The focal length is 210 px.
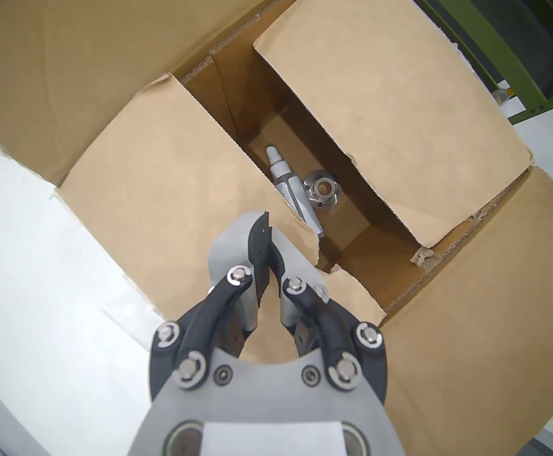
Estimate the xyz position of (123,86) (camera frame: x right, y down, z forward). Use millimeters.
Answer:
(-99, -98, 133)

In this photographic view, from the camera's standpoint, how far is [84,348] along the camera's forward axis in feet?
1.00

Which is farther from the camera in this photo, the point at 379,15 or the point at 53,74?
the point at 379,15

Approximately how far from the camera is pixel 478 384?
0.12m

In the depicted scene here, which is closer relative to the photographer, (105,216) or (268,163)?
(105,216)

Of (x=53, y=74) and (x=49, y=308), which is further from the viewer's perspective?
(x=49, y=308)

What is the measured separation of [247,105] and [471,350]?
0.983ft

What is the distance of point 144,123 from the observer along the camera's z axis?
13.9 cm

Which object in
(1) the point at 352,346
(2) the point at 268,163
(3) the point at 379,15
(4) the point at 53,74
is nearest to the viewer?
(1) the point at 352,346

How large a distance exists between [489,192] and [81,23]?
31.5 cm

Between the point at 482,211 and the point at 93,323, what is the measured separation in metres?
0.49

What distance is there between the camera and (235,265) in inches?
3.83

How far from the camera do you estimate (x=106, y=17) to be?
11.0cm

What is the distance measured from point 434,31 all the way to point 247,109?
18.7cm

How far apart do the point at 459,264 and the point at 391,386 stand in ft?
0.33

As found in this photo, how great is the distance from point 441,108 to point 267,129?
20.6 cm

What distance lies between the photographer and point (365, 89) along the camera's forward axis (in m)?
0.16

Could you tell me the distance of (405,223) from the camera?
170 millimetres

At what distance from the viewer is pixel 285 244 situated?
4.53 inches

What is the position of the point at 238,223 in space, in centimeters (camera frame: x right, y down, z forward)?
(-1.6, -0.4, 11.1)

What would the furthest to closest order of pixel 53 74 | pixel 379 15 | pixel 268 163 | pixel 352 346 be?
1. pixel 268 163
2. pixel 379 15
3. pixel 53 74
4. pixel 352 346

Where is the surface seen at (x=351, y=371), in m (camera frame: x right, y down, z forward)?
(0.024, 0.041, 0.058)

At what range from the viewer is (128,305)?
0.30m
